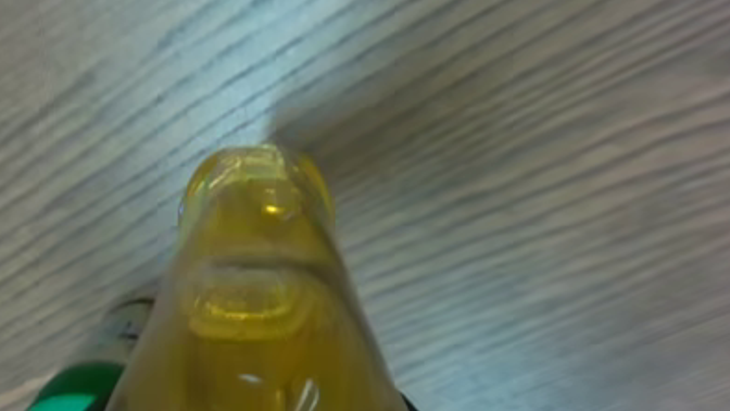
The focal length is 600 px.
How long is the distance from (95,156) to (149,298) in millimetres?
73

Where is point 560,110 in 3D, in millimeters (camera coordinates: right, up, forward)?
(79, 40, 264)

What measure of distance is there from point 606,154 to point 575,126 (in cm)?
1.8

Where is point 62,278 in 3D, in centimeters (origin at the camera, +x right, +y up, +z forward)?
(-14.8, -3.6, 27.5)

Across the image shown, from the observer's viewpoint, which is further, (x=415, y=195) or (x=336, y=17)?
(x=415, y=195)

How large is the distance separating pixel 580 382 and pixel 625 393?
21 millimetres

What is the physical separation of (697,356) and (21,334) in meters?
0.323

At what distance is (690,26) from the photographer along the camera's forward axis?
0.843 feet

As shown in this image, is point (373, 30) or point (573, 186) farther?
point (573, 186)

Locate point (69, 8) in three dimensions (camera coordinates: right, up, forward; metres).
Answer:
(-0.127, 0.086, 0.242)

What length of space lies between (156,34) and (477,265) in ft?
0.572

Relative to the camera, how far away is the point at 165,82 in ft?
0.827

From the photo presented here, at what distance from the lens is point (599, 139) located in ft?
0.879

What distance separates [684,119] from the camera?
267mm

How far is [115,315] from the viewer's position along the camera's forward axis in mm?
275

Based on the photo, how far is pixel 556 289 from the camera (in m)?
0.286

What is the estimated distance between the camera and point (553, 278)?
0.284 meters

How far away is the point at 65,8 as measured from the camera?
24.2cm

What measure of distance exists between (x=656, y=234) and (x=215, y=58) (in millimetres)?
204

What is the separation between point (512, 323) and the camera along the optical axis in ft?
0.950

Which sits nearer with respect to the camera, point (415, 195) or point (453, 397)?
point (415, 195)
